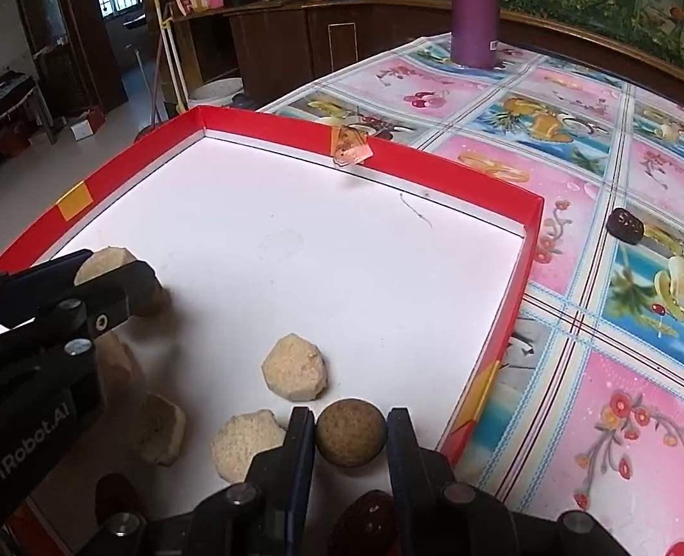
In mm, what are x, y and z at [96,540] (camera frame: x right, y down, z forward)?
(-49, 50, 53)

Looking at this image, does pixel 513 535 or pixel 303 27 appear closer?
pixel 513 535

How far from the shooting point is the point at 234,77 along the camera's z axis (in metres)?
1.893

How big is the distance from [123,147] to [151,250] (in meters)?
2.494

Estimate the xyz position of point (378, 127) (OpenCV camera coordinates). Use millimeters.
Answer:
(30, -126, 310)

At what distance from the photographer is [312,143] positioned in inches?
9.85

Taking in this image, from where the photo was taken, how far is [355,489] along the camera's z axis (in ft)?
0.390

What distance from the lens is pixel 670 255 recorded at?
193mm

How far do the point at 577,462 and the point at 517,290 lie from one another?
7.5 centimetres

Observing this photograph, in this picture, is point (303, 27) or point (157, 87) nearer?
point (303, 27)

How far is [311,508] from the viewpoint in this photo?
4.52 inches

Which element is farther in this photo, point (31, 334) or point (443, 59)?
point (443, 59)

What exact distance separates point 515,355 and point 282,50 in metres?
1.547

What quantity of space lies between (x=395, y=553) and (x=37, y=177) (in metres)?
3.145

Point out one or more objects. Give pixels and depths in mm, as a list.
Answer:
- dark red fruit (364, 528): 98 mm
- red-rimmed white tray (419, 160): 218 mm
- small brown round fruit (351, 433): 106 mm

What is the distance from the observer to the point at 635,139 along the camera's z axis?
306 millimetres

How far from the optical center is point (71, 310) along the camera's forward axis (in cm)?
9.4

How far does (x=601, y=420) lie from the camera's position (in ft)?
0.427
